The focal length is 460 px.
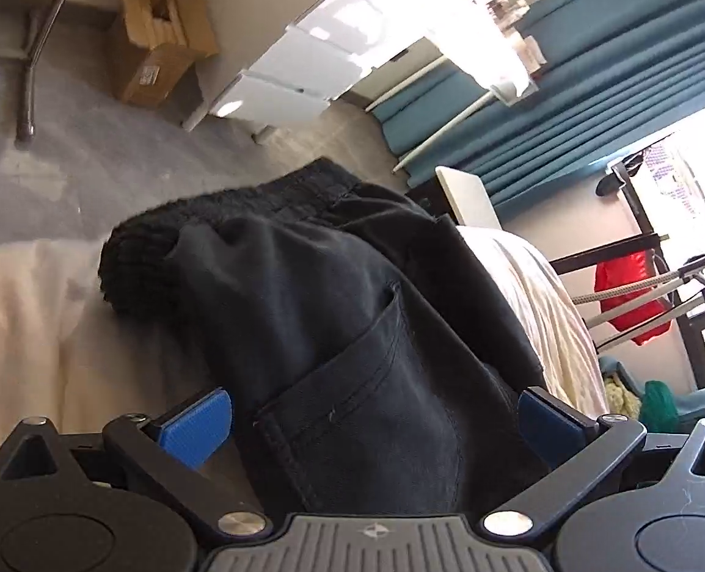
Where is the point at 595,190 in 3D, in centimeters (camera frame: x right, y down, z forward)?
(105.9, -41.8, 176.3)

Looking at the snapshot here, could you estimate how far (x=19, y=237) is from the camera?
708mm

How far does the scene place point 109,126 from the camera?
3.159 ft

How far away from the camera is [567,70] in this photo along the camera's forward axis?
5.467 feet

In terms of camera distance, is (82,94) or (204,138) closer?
(82,94)

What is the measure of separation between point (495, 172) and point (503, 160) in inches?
2.54

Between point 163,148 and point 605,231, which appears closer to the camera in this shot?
point 163,148

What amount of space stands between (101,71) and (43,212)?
48.2 cm

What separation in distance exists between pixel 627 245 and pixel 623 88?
38.42 inches

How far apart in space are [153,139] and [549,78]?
1610mm

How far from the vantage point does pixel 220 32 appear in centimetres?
103.7

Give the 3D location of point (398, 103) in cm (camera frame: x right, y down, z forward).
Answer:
(21.4, -88.6, 208.5)

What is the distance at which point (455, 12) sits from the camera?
1.051 meters

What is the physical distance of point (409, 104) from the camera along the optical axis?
2.061m

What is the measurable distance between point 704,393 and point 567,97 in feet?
4.648

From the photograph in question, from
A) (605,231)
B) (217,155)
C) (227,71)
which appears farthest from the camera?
(605,231)

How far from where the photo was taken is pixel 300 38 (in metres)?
0.962

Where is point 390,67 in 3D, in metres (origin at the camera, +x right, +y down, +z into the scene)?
(0.163, -0.986, 1.889)

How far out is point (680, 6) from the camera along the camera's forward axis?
132.3 cm

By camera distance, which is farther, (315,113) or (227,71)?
(315,113)

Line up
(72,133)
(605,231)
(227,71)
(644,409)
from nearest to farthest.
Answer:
(72,133) < (227,71) < (644,409) < (605,231)

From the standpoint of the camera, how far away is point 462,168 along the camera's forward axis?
6.620 ft

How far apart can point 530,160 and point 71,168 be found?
1.714 metres
